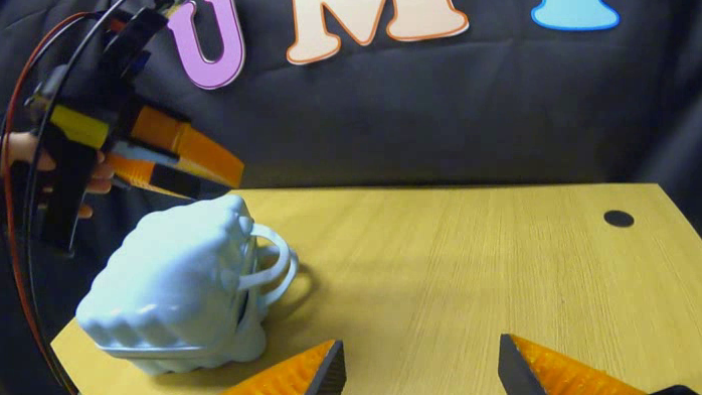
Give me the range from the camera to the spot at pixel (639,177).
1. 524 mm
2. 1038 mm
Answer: 1
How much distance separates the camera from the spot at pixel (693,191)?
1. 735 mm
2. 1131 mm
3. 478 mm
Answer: 3
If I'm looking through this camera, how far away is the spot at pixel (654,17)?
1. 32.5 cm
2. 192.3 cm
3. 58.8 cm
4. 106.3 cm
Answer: 1
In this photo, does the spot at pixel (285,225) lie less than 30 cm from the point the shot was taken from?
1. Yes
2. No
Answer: 2
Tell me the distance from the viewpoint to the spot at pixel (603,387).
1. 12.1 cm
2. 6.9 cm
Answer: 2
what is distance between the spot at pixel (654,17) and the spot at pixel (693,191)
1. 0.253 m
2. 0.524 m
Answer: 2
